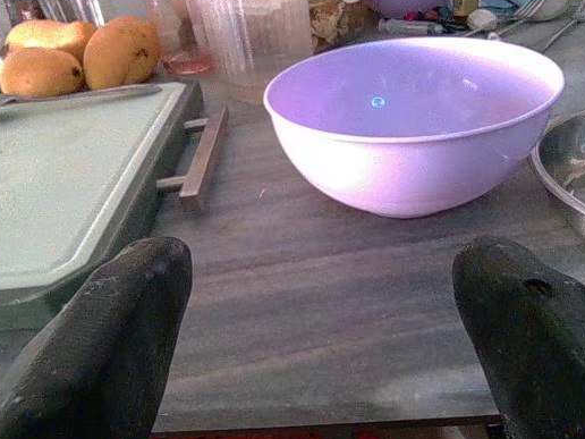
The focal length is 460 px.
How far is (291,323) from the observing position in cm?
18.3

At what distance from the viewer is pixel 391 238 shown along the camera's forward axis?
218 mm

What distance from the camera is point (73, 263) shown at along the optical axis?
201 millimetres

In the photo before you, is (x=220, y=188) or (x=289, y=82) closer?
(x=289, y=82)

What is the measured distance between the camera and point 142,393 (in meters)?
0.072

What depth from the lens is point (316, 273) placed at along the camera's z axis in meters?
0.205

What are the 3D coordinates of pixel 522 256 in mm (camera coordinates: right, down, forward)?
(43, 7, 84)

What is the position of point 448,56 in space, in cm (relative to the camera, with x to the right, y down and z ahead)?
(8.9, -9.3, 26.3)

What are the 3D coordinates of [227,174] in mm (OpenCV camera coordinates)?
(-42, -28, 294)

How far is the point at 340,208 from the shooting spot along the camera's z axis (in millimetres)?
244

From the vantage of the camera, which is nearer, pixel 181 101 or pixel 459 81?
pixel 459 81

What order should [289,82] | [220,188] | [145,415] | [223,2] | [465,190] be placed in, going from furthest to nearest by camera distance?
[223,2]
[220,188]
[289,82]
[465,190]
[145,415]

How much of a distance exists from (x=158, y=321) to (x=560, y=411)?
64 mm

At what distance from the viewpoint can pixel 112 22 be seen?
47.3 cm

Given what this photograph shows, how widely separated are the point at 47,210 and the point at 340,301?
0.170 meters

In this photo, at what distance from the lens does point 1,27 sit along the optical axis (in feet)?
2.064

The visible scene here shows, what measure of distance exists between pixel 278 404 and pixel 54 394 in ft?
0.373

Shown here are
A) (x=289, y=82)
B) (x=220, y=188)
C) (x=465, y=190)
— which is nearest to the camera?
(x=465, y=190)

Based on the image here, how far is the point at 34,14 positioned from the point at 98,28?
0.572 feet

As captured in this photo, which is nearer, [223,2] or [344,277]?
[344,277]

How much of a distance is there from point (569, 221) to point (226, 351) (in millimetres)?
152

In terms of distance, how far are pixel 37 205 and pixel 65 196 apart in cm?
1.5

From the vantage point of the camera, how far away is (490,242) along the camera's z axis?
92 millimetres
